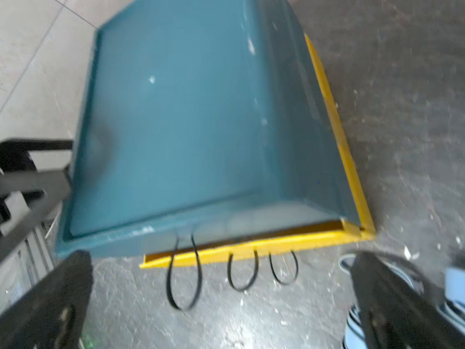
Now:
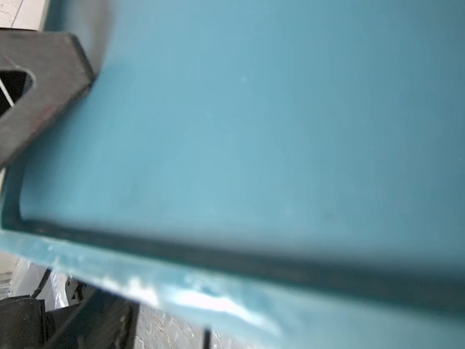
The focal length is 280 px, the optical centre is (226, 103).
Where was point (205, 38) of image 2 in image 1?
[162, 135]
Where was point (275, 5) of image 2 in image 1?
[180, 128]
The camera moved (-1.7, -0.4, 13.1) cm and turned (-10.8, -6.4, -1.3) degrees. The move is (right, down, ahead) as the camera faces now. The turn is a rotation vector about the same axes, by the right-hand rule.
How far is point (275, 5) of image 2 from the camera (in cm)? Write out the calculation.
In image 1: (180, 128)
Lens distortion: small, but non-square pixels can throw off triangulation
Depth: about 4.5 cm
